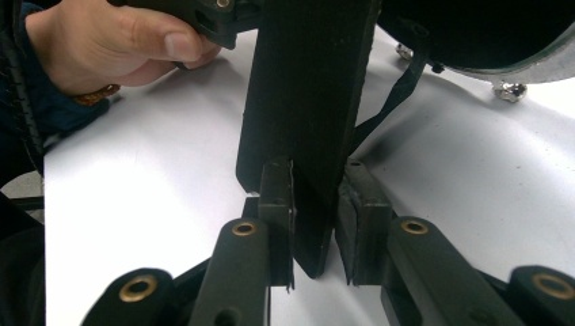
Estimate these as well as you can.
Point [86, 268]: less than 25cm from camera? Reply YES or NO.
=> YES
Point [307, 75]: less than 5cm from camera? Reply YES or NO.
=> NO
Point [529, 235]: less than 20cm from camera? Reply YES or NO.
=> YES
Point [233, 87]: less than 10cm from camera? Reply YES or NO.
=> NO
Point [19, 87]: less than 40cm from camera? Reply YES or NO.
=> YES
Point [225, 60]: less than 43cm from camera? Reply YES or NO.
=> YES
Where along the depth axis is point [88, 50], counting from the camera? No need to be exact.
=> ~17cm
Estimate how far point [19, 87] lies from point [529, 235] in the physical scene. No need to be exact.
=> ~29cm
